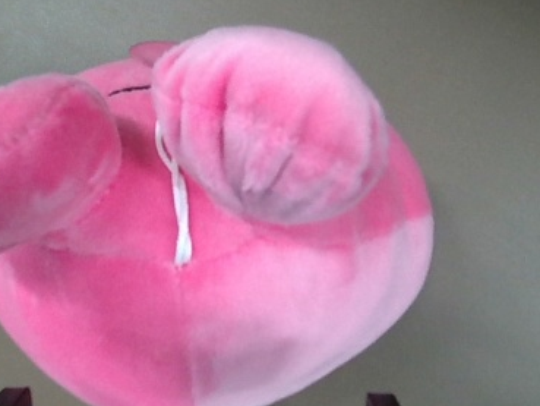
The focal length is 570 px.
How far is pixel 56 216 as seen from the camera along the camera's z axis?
4.95 inches

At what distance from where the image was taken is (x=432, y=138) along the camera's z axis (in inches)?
11.88

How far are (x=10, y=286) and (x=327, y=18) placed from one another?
0.211 metres

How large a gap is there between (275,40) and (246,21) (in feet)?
0.479

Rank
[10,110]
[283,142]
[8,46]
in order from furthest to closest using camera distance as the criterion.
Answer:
[8,46] > [283,142] > [10,110]

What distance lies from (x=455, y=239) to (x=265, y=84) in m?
0.189

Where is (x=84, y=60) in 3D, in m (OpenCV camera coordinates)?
(-0.101, -0.077, 0.301)

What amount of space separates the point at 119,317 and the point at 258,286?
0.041 metres

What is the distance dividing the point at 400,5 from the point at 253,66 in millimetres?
179

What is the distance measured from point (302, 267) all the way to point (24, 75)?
214 mm

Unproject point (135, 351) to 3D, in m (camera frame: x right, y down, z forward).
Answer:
(-0.039, 0.043, 0.163)

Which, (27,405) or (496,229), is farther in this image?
(496,229)

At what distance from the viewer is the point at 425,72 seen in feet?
0.988

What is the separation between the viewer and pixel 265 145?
0.475ft

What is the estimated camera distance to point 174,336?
16.2 centimetres

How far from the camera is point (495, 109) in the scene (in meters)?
0.301

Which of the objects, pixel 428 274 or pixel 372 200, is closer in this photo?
pixel 372 200

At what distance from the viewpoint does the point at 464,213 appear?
30.2 centimetres

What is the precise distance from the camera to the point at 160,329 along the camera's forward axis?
161 mm

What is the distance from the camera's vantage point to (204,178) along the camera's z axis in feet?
0.495

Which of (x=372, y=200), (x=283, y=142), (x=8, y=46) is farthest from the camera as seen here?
(x=8, y=46)

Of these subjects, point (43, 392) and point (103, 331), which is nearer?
point (103, 331)

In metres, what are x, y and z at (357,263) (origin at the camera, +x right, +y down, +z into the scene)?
(0.027, 0.019, 0.180)
